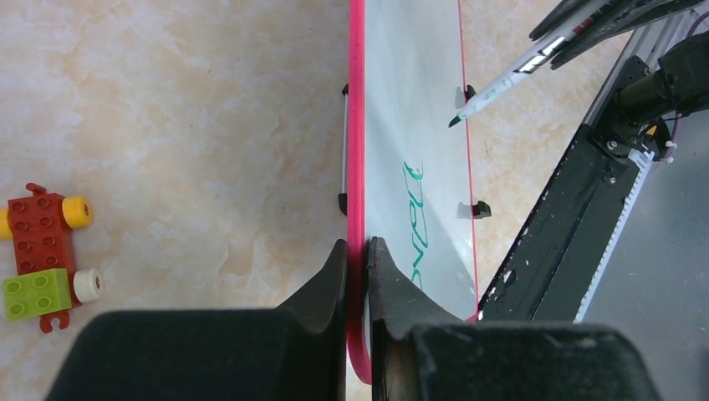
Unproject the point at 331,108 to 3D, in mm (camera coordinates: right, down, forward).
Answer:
(-33, -106, 414)

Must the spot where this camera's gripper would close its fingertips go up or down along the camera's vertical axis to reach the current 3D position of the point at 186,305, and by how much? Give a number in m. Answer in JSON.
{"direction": "down", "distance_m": 0.077}

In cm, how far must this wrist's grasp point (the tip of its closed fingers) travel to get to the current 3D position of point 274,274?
23.4

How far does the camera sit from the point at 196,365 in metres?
0.031

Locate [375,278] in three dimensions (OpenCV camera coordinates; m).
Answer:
(0.004, 0.022, 0.102)

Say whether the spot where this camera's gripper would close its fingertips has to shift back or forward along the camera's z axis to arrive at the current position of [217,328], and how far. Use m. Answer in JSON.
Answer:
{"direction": "back", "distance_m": 0.116}

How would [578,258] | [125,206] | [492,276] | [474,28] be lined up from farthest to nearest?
[474,28] → [578,258] → [492,276] → [125,206]

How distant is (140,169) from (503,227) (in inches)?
16.22

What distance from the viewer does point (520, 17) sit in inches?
21.10

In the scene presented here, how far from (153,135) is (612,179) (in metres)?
0.594

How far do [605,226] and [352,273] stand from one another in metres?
0.524

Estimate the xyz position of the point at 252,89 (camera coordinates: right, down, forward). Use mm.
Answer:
(-116, -120, 390)

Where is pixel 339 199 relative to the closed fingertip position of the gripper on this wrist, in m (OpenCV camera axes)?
(-0.022, -0.021, 0.245)

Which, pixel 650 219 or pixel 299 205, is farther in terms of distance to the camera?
pixel 650 219

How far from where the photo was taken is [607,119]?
1.760ft

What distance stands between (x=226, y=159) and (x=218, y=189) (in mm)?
31

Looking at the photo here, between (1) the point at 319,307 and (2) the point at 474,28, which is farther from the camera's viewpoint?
(2) the point at 474,28

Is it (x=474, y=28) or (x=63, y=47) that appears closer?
(x=63, y=47)

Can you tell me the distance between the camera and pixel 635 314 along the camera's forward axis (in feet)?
1.586

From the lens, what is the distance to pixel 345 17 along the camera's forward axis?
443mm

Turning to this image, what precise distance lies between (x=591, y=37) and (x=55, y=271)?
0.372 m

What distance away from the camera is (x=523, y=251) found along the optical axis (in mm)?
455

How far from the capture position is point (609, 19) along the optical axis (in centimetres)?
14.9

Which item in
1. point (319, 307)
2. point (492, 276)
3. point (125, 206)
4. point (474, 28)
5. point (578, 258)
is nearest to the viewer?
point (319, 307)

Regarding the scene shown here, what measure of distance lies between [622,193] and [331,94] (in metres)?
0.443

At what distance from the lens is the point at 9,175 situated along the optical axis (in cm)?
31.0

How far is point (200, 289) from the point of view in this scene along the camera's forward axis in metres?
0.337
